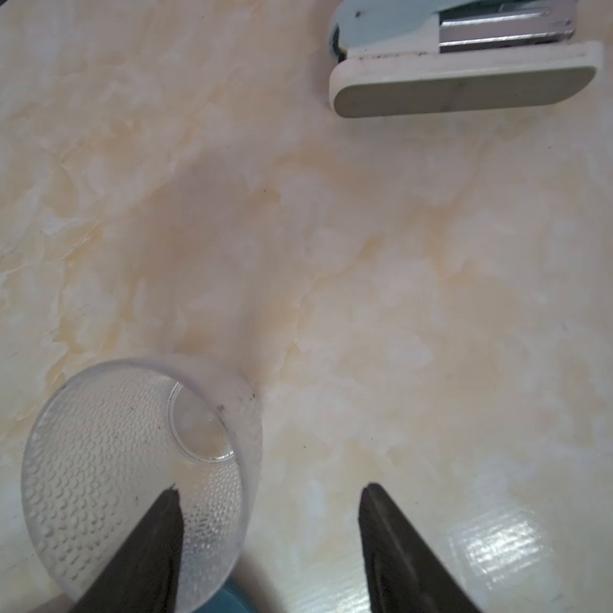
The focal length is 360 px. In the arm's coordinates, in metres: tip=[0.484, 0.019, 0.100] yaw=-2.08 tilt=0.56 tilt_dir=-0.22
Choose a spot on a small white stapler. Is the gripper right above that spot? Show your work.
Small white stapler: at (427, 56)
Spot straight below the gripper: (303, 428)
Offset right in the image ≈ 0.054 m
Offset up in the image ≈ 0.152 m
Image right, in the arm's axes = (cos(yaw), sin(yaw)) = (cos(-2.08), sin(-2.08)) = (-0.487, -0.873)
Image up, in the arm's axes = (-sin(yaw), cos(yaw)) = (0.873, -0.487)
Move = offset right × image right + offset up × image up = 0.054 × (-0.487, -0.873) + 0.152 × (0.873, -0.487) = (0.106, -0.121) m
Goal = tip + move = (0.484, 0.019) + (0.106, -0.121) = (0.590, -0.102) m
Length of the move = √(0.106² + (-0.121)²) = 0.161 m
Lined up (within 0.02 m)? 0.161 ≥ 0.02, so no
